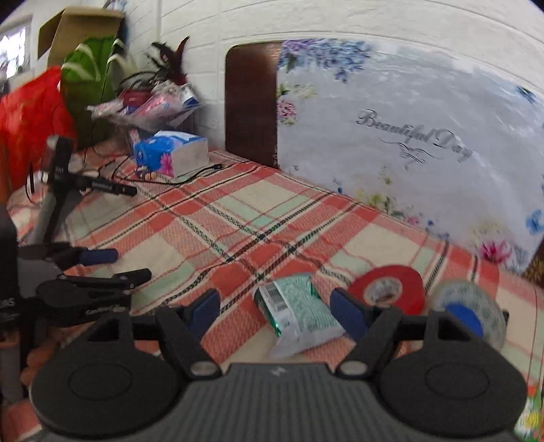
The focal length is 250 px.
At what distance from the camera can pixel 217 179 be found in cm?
40.8

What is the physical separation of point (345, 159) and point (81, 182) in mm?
405

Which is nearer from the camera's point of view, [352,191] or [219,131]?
[352,191]

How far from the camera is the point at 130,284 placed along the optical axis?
8.11 inches

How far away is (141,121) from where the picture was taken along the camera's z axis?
0.451 metres

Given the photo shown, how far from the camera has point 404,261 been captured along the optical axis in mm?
254

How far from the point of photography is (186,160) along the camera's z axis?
0.425 meters

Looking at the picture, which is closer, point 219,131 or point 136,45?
point 219,131

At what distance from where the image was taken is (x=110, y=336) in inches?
2.72

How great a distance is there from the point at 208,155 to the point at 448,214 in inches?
18.02

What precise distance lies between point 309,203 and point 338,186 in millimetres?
71

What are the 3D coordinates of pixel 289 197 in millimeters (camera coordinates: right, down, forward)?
(15, -54, 361)

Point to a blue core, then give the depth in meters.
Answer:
(469, 313), 0.145 meters

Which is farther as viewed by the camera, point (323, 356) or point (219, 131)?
point (219, 131)

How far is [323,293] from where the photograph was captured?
8.75 inches

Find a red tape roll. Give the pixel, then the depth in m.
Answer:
[391, 289], 0.183 m

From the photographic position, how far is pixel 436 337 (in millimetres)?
64

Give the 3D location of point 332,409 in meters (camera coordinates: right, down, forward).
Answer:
(0.011, 0.036, 0.042)

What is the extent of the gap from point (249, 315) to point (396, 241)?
0.193m
